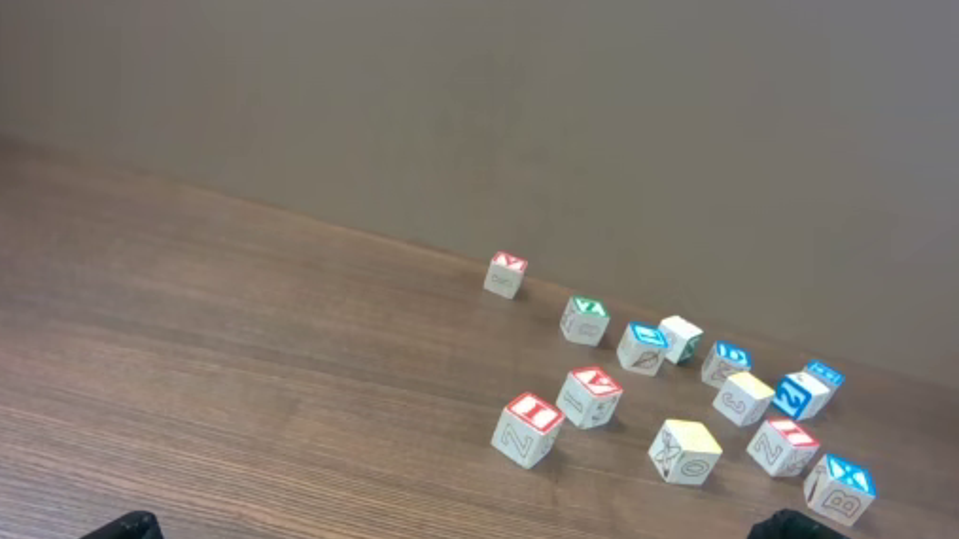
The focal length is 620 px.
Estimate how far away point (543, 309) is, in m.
0.58
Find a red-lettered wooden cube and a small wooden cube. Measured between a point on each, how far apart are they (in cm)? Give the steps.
Red-lettered wooden cube: at (532, 418), depth ≈ 37.3 cm
Small wooden cube: at (742, 399), depth ≈ 48.4 cm
Difference in the image plane ≈ 17.8 cm
Depth difference = 48.4 - 37.3 = 11.1 cm
Distance = sqrt(difference in the image plane^2 + depth difference^2) = sqrt(17.8^2 + 11.1^2) = 21.0 cm
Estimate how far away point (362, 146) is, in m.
0.58
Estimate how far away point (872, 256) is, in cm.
60.9
